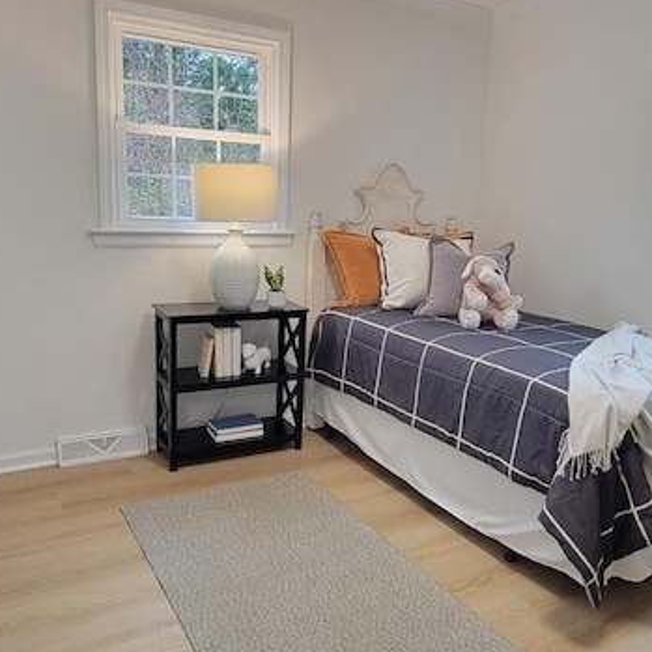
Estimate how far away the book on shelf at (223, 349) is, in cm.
312.4
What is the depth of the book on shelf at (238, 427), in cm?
324.4
